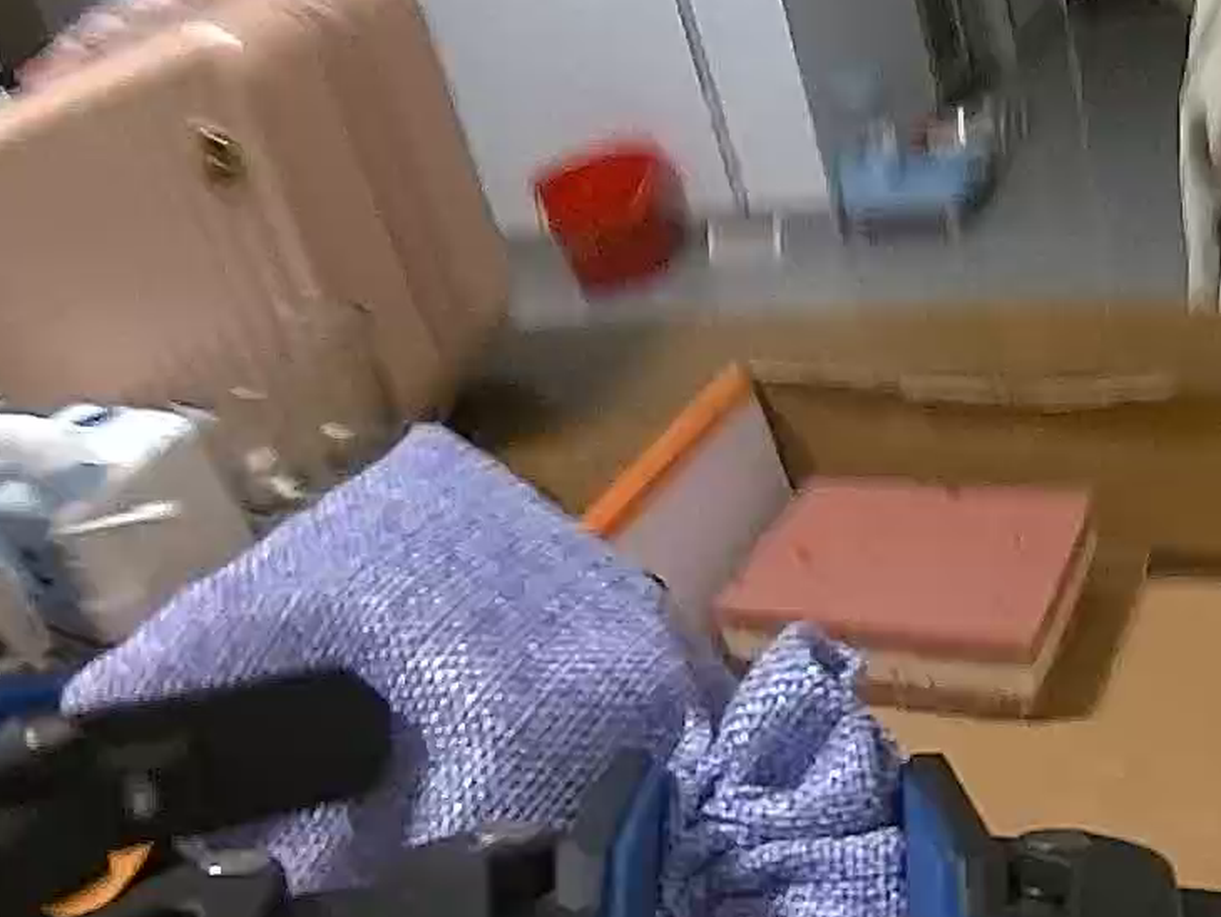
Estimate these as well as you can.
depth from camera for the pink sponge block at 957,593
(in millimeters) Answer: 351 millimeters
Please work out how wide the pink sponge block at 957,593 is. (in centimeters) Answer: 10.3 centimeters
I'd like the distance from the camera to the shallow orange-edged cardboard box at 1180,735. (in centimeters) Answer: 32.3 centimeters
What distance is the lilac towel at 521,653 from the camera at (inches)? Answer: 7.1 inches
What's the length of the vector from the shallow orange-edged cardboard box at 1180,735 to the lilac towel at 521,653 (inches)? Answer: 8.3 inches
